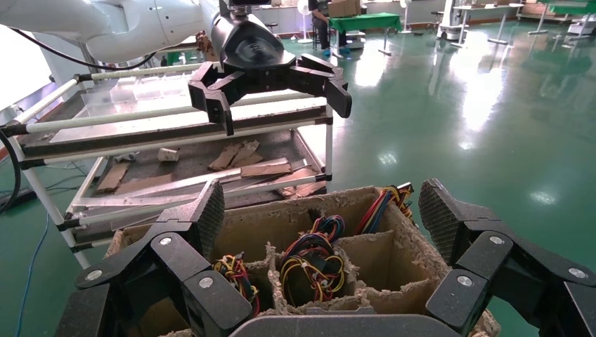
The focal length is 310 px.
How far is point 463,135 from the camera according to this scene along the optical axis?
8.516 ft

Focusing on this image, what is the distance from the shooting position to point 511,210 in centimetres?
180.5

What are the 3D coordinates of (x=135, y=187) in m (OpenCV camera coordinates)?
(-0.744, 0.068, 1.375)

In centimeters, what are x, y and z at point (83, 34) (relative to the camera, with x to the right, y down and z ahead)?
(-33.7, -21.4, 47.2)

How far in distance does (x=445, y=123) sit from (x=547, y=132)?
2.669ft

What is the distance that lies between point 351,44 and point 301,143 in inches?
177.35

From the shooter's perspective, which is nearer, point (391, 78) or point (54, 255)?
point (54, 255)

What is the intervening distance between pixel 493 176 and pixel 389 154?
719 millimetres

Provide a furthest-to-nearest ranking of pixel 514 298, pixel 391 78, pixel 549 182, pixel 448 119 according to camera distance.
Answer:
pixel 391 78, pixel 448 119, pixel 549 182, pixel 514 298

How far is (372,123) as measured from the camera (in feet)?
9.39

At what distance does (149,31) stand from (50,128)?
691 millimetres

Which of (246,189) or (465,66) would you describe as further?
(465,66)

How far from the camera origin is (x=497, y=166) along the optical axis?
220.4 centimetres

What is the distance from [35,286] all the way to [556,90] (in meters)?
4.76

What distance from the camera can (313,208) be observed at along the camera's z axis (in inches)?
18.25

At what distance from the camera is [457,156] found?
7.660ft

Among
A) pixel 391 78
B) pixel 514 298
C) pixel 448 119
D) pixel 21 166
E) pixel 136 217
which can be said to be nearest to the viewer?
pixel 514 298

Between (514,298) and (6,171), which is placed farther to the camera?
(6,171)

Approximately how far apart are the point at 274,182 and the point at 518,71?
4.13 metres

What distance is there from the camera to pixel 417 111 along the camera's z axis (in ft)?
9.97

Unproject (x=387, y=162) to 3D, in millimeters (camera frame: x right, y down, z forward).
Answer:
(655, -71, 2301)

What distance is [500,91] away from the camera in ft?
11.22

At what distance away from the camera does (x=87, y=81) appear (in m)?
1.45
